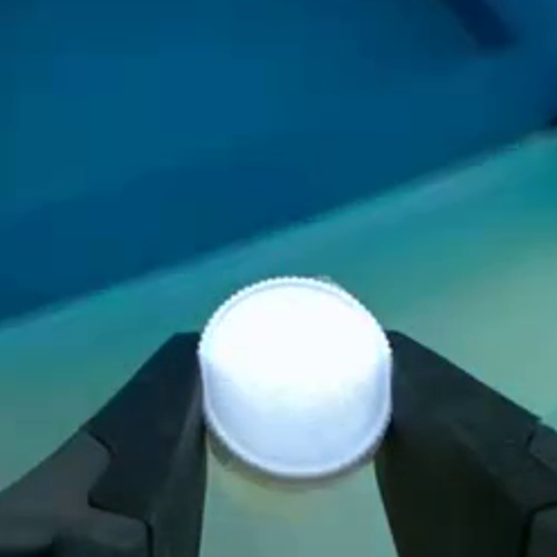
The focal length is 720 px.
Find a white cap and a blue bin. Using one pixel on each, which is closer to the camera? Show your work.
White cap: at (293, 351), depth ≈ 9.2 cm
Blue bin: at (88, 55), depth ≈ 23.8 cm
Comparison: 9.2 < 23.8
Closer to the camera: white cap
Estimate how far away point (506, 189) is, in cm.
19.3
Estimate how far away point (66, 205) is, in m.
0.144
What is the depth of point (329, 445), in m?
0.086
